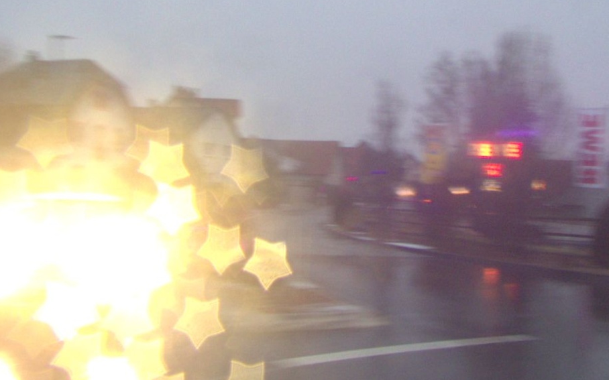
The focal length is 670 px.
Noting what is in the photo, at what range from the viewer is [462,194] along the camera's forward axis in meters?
19.3

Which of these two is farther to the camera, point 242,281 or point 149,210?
point 149,210

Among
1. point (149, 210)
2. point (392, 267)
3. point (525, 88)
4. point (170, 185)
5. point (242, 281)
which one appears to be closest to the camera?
point (242, 281)

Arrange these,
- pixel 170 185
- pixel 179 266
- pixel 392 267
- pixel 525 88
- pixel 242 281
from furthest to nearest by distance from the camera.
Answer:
pixel 170 185 → pixel 392 267 → pixel 525 88 → pixel 179 266 → pixel 242 281

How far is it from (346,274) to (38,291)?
6833 millimetres

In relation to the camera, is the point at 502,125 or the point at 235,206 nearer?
the point at 235,206

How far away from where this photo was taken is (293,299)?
27.2ft

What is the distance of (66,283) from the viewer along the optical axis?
717 cm

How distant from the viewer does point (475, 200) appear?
18.9 metres

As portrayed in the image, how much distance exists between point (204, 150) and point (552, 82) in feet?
160

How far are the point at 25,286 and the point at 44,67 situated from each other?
46.0m

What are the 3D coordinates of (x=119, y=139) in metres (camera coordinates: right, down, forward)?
(-14.32, -3.75, 50.97)

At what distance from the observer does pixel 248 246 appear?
12.0 meters

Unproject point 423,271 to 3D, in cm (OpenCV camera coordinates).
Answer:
(430, 282, 2413)

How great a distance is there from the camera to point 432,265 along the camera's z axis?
78.9 ft

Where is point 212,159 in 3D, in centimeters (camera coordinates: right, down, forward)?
(-896, -287, 6455)

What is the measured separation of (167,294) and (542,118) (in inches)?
492

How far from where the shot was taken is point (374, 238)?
25397mm

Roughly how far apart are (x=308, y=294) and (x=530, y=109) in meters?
10.7

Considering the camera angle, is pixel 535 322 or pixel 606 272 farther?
pixel 535 322

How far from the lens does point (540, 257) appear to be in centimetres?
1802

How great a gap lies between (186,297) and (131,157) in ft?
146

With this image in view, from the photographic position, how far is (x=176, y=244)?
62.2ft
